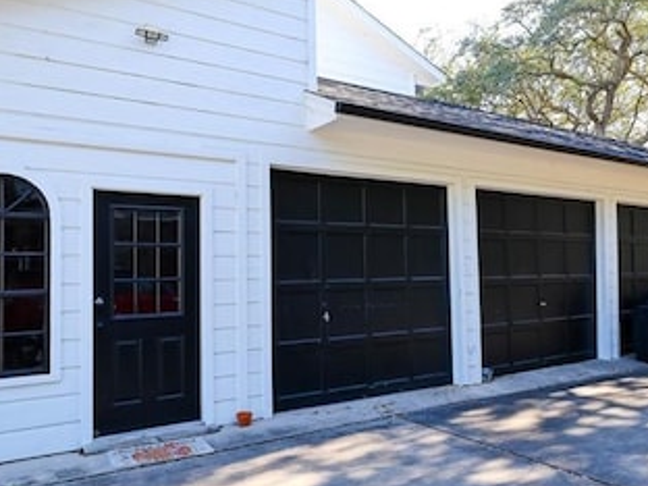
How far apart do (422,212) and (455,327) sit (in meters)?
1.31

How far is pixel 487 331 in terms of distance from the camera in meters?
7.04

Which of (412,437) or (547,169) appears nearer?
(412,437)

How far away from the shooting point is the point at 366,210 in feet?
20.6

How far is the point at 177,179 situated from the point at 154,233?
0.47m

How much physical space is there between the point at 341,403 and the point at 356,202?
194 cm

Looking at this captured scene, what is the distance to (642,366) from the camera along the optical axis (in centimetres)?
773

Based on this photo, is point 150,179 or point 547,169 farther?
point 547,169

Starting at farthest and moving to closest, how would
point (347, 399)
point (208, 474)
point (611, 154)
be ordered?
point (611, 154)
point (347, 399)
point (208, 474)

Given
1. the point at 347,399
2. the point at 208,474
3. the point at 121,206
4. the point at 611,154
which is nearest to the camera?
the point at 208,474

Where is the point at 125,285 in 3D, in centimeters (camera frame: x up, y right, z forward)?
(-33, -149, 504)

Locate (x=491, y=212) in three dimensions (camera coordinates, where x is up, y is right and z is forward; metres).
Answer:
(0.35, 1.97, 7.17)

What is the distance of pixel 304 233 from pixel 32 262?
2216 millimetres

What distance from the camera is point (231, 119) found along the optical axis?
549 centimetres

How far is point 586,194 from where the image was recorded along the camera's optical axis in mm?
8022

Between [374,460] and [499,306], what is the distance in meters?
3.31

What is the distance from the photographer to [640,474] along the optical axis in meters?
3.89

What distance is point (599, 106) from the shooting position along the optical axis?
1969 centimetres

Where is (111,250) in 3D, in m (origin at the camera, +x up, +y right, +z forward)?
(-0.06, -1.58, 4.99)

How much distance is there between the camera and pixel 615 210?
27.3 ft

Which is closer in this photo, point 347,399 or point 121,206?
point 121,206

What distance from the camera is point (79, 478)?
429 cm

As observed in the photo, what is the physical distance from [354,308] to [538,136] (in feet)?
11.7
